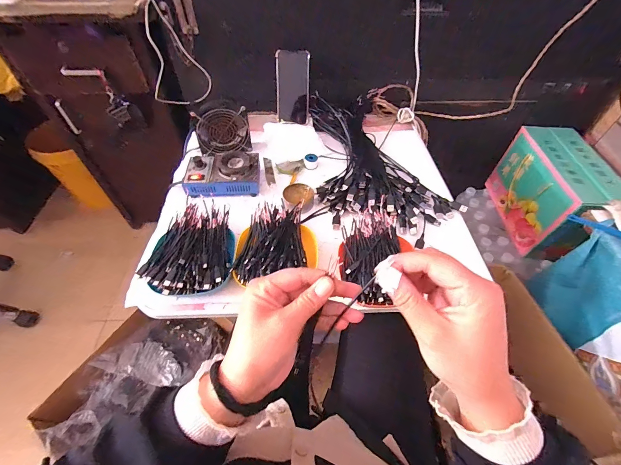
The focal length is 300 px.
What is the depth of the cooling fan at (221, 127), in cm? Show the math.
Edges: (192, 125), (249, 125)
Actual size ≈ 13.0 cm
Apparent size = 249 − 192 = 57 px
Depth = focal length × actual size ÷ apparent size = 300 × 13.0 ÷ 57 = 68.4 cm
